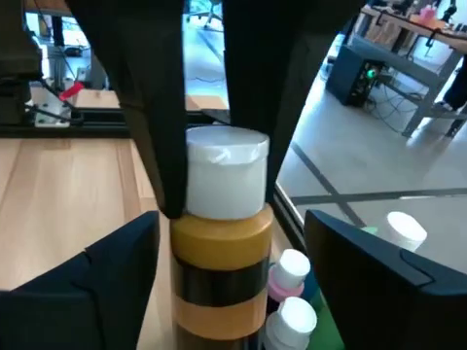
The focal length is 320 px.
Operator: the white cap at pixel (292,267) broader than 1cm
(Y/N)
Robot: Y
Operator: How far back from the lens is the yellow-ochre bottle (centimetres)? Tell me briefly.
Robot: It's about 8.9cm away.
